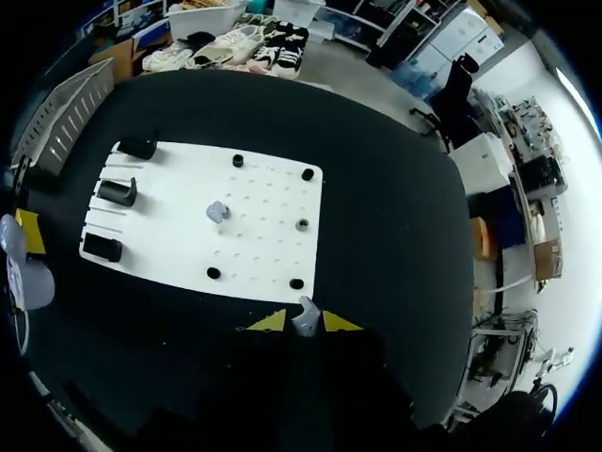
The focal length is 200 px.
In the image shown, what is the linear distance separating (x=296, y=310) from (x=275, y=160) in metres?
0.168

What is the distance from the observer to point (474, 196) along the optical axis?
148.0 cm

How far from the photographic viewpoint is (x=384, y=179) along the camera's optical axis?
27.1 cm

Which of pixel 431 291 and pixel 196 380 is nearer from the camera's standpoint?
pixel 196 380

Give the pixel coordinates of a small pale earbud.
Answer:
(304, 319)

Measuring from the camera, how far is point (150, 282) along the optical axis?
156 millimetres

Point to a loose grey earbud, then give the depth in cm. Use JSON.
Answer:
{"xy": [217, 210], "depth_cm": 15.5}

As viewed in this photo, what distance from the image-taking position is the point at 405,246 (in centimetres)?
25.7

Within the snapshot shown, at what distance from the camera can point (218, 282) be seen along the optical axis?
173 mm

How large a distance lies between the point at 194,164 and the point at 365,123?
0.275 metres

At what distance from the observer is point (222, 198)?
190mm

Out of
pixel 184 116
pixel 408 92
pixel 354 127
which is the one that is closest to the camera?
pixel 184 116

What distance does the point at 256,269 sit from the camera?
18.7cm

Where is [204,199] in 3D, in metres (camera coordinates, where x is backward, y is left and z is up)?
(-0.185, 0.104, 0.039)

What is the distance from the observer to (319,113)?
0.871 ft

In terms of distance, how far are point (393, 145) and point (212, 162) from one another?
29.2 centimetres

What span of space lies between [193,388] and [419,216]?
0.388 meters

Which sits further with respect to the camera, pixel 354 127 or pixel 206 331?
pixel 354 127

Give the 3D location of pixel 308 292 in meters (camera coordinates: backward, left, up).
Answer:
(-0.197, -0.003, -0.057)
